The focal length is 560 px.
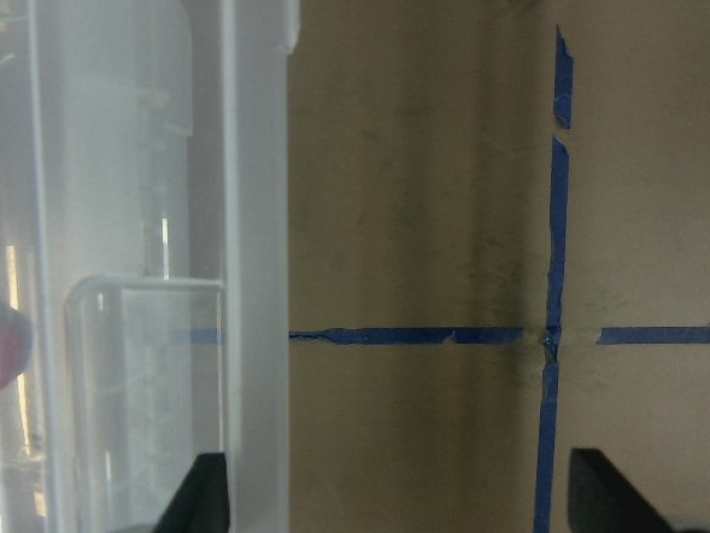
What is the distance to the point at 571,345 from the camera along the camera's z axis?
1.070 feet

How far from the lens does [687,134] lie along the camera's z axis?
0.31 metres

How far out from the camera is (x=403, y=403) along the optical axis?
1.078ft

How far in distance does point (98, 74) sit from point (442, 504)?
292 millimetres

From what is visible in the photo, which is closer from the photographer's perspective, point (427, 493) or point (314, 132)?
point (314, 132)

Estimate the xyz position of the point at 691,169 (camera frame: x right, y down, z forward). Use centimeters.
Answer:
(19.1, -5.5, 31.4)

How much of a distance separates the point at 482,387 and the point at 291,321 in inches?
4.68

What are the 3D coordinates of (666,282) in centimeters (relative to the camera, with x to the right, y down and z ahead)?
(18.1, 0.9, 32.2)

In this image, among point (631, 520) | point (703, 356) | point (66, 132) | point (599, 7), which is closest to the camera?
point (631, 520)

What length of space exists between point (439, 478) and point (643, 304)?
0.16m

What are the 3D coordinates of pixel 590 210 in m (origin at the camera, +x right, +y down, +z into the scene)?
(0.134, -0.032, 0.316)

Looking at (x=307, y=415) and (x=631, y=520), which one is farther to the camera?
(x=307, y=415)

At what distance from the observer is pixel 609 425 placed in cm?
33.3

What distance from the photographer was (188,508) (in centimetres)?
11.8

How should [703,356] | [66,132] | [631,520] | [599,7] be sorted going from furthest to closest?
[703,356] → [599,7] → [66,132] → [631,520]

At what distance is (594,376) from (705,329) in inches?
2.79

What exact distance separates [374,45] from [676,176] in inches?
7.34

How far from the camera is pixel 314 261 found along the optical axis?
316 millimetres

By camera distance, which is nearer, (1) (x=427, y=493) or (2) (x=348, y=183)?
(2) (x=348, y=183)

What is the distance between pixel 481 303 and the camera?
32.2 centimetres

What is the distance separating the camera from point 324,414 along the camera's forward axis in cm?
32.8

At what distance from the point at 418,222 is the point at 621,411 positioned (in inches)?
6.57

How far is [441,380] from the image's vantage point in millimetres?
327
